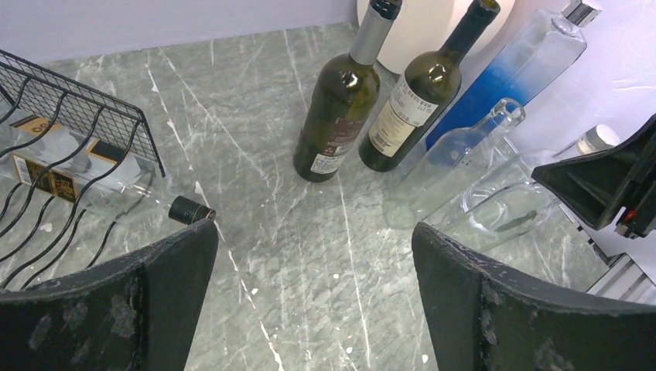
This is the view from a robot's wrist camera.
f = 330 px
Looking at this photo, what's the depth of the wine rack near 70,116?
Depth: 47.1 cm.
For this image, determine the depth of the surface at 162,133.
Roughly 49.8 cm from the viewpoint.
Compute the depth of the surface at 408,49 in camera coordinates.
Roughly 61.2 cm.
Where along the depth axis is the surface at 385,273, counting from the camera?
Roughly 48.7 cm.
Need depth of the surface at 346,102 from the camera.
Approximately 37.4 cm.
